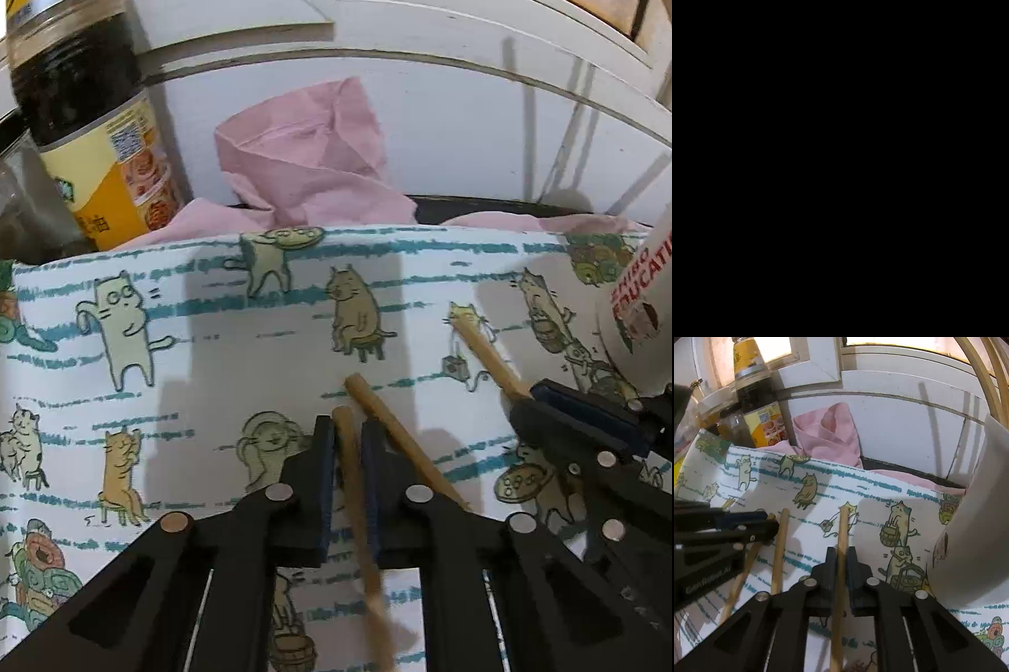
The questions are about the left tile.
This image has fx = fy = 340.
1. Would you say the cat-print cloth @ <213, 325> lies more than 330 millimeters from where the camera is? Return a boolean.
False
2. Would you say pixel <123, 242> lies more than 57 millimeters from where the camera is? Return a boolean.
True
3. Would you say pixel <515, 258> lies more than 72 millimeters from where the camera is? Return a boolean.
True
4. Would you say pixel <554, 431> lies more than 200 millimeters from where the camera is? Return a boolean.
False
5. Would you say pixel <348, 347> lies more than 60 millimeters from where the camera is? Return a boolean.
True
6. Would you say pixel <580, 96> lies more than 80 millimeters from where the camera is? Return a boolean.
True
